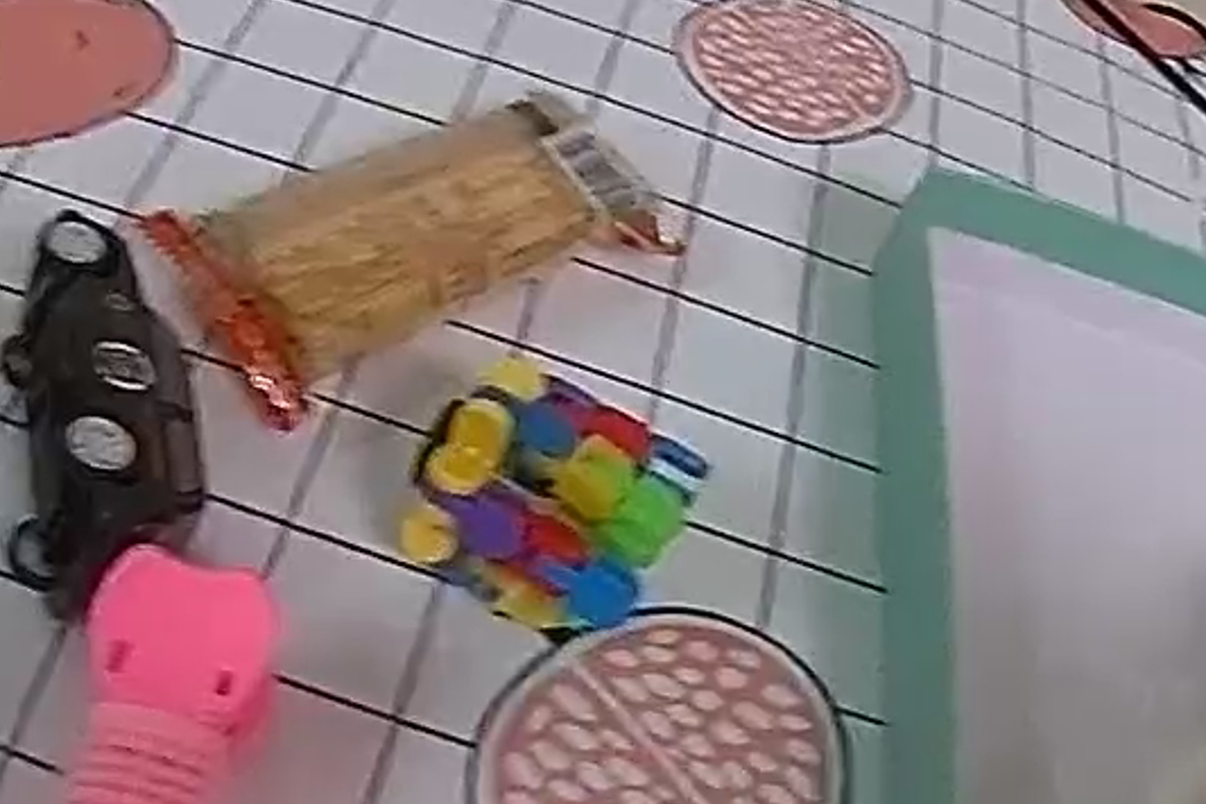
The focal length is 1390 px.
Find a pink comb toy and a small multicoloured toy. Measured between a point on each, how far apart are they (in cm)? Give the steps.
Pink comb toy: pixel (182, 639), depth ≈ 19.4 cm
Small multicoloured toy: pixel (546, 506), depth ≈ 22.2 cm
Difference across the image ≈ 5.6 cm
Depth difference = 22.2 − 19.4 = 2.8 cm
Distance = √(difference across the image² + depth difference²) = √(5.6² + 2.8²) = 6.3 cm
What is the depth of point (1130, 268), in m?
0.309
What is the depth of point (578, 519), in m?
0.223
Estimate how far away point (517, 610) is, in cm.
23.6
